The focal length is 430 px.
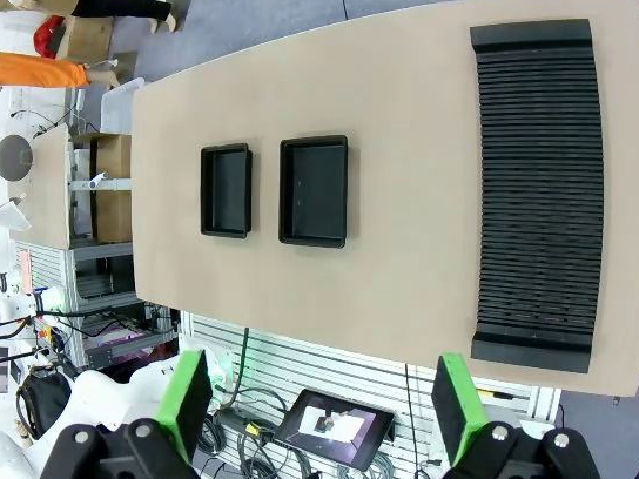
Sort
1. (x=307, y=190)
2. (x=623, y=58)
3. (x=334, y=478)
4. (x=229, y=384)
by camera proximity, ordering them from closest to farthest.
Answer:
(x=623, y=58), (x=307, y=190), (x=334, y=478), (x=229, y=384)

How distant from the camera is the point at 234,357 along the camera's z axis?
1105mm

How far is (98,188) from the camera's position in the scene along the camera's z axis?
6.088ft

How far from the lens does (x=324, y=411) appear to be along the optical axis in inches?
35.67

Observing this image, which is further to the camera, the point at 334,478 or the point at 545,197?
the point at 334,478

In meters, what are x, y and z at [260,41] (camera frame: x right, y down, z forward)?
(-0.288, -0.971, 1.893)

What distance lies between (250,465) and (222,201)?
0.782 m

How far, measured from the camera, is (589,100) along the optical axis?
46.6 cm

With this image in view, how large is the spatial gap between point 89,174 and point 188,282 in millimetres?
1687

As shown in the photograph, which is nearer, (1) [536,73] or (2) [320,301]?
(1) [536,73]

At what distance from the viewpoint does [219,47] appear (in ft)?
6.750

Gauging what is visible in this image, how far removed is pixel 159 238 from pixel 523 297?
2.839 feet

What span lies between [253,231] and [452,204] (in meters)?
0.412

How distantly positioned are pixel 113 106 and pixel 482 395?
2.694 meters

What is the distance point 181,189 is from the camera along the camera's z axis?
3.179 ft

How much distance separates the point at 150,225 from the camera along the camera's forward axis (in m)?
1.055

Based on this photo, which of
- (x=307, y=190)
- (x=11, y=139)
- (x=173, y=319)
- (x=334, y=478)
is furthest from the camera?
(x=173, y=319)

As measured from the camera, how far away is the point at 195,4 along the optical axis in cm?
215.6

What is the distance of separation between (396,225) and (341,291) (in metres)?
0.159

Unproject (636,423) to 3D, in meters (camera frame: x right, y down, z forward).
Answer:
(1.184, 0.678, 1.137)

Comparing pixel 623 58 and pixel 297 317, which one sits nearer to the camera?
pixel 623 58

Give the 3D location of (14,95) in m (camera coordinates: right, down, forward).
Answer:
(-2.532, -1.213, 2.702)

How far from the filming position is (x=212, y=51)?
2.087 m
